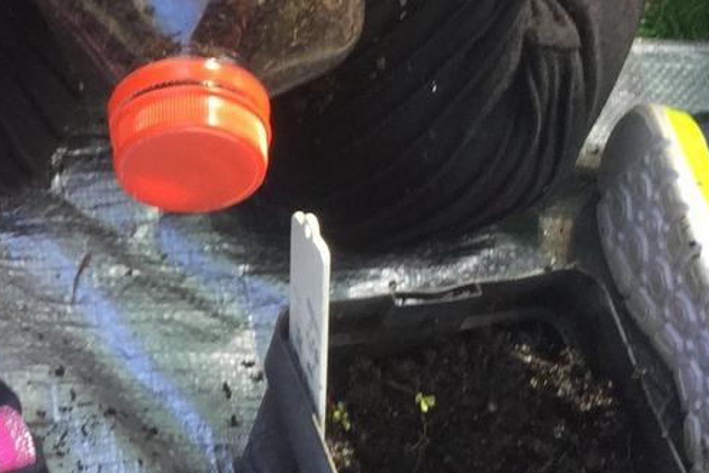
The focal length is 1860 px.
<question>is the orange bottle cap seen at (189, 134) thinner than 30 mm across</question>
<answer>no</answer>
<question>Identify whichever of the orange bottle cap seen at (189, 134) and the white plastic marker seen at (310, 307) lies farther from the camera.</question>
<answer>white plastic marker</answer>
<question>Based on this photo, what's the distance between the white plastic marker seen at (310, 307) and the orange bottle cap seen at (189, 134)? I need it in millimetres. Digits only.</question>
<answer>95</answer>
